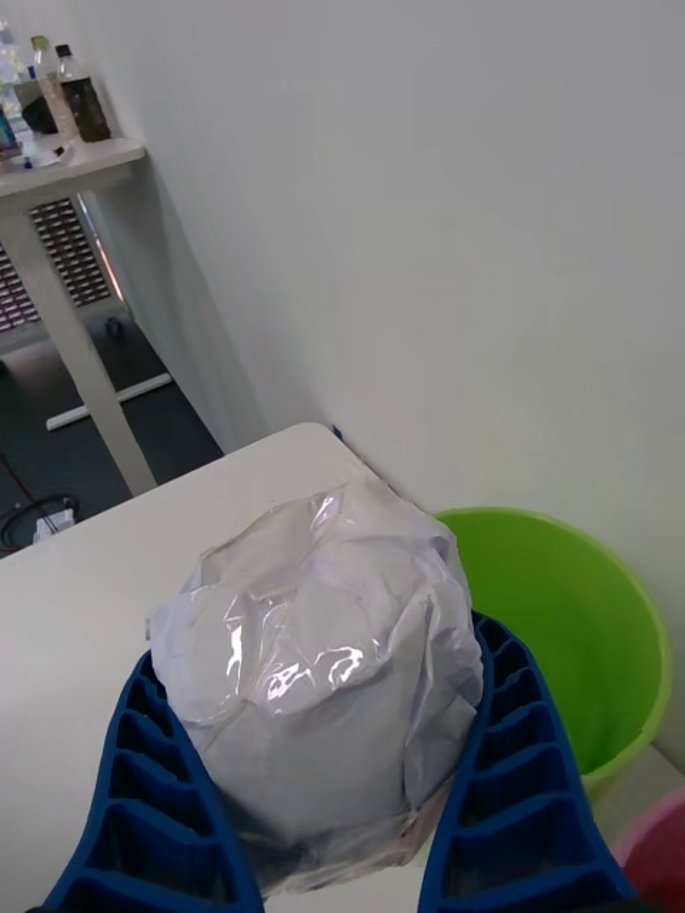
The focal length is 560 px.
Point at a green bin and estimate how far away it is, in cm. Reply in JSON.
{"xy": [607, 661], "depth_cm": 32.2}
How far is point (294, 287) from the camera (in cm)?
73.2
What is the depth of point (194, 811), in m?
0.091
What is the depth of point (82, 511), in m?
2.033
